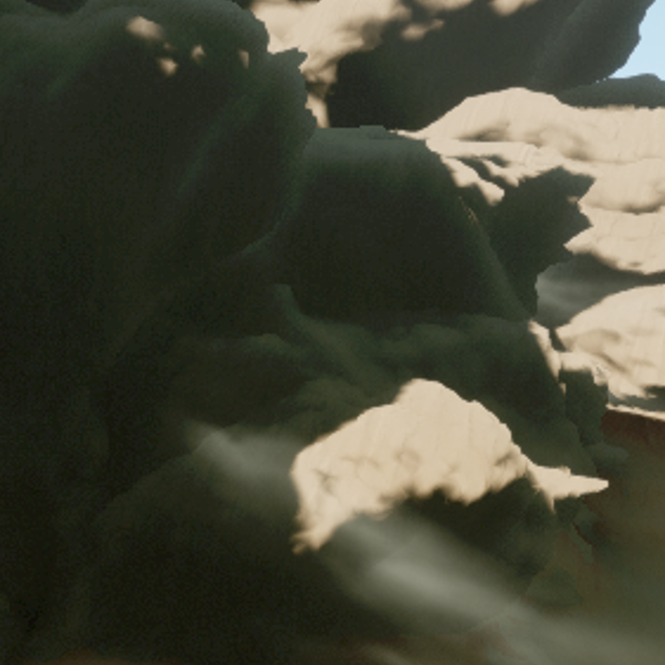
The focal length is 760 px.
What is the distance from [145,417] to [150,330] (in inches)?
209

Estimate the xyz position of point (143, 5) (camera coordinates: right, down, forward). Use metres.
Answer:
(-8.93, -14.87, 35.41)

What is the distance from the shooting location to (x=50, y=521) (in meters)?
29.5

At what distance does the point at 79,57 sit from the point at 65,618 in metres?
22.7

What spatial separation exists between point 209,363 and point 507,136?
59070 mm

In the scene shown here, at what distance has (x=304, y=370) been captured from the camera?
33.0 metres

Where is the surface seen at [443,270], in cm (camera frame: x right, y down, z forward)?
(625, -343, 4738)

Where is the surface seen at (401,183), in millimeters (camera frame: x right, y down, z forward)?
(3629, -8501, 46616)

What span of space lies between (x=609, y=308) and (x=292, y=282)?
1506 inches

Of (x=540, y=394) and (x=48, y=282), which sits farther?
(x=540, y=394)

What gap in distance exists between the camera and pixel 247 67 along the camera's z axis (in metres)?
34.3

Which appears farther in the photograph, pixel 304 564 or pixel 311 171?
pixel 311 171

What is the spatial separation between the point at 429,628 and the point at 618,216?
58.2 metres

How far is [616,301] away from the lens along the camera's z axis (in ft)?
231

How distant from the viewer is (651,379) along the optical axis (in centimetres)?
6320

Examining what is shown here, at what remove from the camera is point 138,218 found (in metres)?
31.6

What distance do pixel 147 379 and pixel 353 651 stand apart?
603 inches

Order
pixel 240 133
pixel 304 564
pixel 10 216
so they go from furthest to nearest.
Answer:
pixel 240 133, pixel 10 216, pixel 304 564

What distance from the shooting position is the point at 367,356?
124ft

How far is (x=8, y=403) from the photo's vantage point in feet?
101

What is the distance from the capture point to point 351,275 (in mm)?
42978

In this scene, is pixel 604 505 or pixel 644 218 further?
pixel 644 218

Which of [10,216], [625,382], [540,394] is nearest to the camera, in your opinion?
[10,216]
